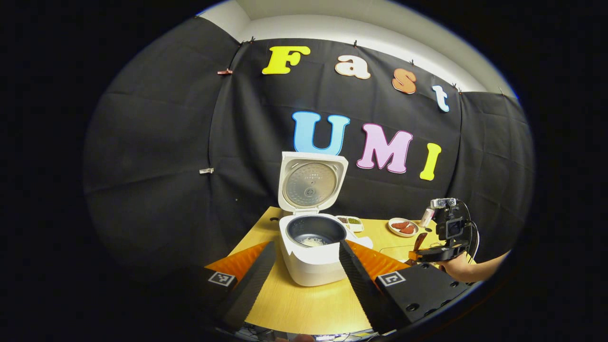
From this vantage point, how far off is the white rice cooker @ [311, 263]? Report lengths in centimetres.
Looks like 28.6 cm.
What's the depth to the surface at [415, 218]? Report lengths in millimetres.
About 888 mm from the camera.
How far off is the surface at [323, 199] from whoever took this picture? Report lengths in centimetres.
Somewhere near 58.6 cm.
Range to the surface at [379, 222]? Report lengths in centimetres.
It's about 81.6 cm away.
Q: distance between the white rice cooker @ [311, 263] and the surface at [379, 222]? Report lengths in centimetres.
Somewhere around 70.1 cm.
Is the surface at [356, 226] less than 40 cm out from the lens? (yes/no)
No.
